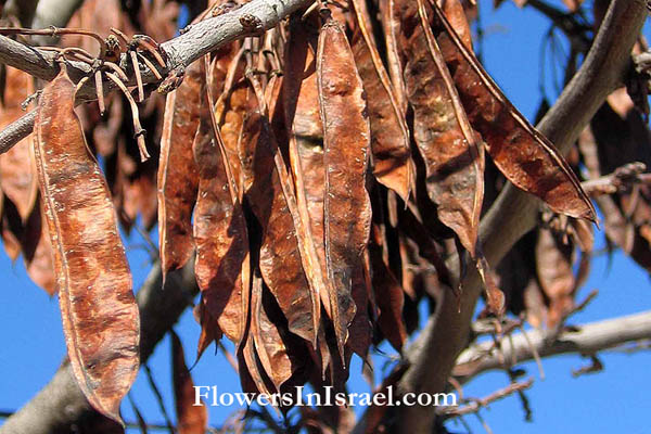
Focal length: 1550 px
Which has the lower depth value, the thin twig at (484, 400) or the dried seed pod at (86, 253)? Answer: dried seed pod
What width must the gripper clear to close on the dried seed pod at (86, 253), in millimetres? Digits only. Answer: 16
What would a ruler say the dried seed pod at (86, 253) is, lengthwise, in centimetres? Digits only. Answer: 8.5
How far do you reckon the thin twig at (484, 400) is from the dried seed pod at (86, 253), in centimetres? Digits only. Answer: 29.8
